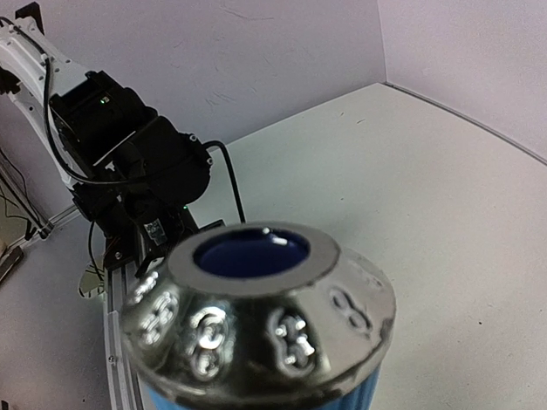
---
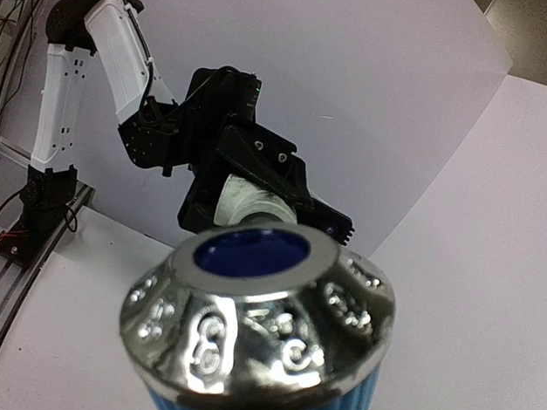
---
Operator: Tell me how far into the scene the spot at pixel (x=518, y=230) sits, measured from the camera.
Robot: approx. 504mm
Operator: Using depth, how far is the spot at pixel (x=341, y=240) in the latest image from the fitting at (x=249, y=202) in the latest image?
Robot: approx. 119mm
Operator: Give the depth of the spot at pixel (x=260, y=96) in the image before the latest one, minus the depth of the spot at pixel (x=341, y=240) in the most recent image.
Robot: 448mm
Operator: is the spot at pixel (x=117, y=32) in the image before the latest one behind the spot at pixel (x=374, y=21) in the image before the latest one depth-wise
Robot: no
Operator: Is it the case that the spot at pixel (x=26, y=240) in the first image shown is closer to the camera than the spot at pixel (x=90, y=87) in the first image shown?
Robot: no
